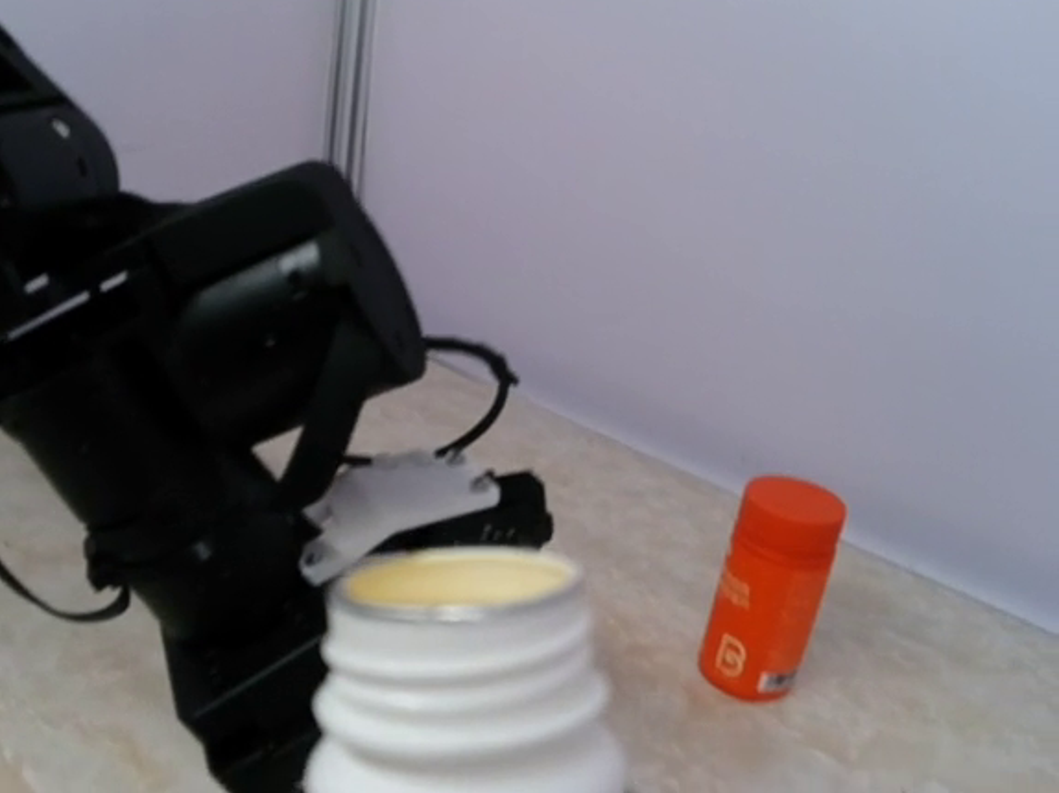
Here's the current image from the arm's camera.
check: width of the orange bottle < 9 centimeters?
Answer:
yes
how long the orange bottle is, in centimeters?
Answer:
roughly 11.6 centimeters
